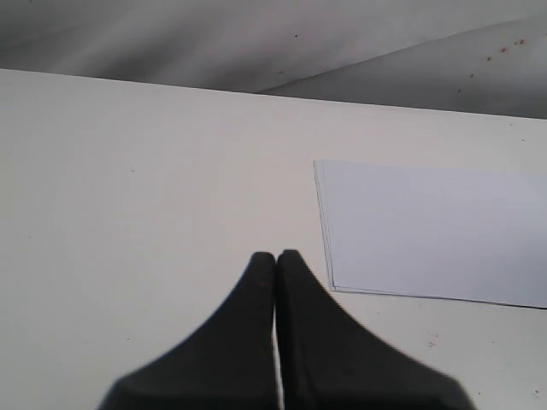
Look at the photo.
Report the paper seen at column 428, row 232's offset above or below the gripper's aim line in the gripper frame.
119 mm down
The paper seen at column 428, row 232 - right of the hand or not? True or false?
true
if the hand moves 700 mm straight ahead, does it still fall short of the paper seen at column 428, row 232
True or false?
false
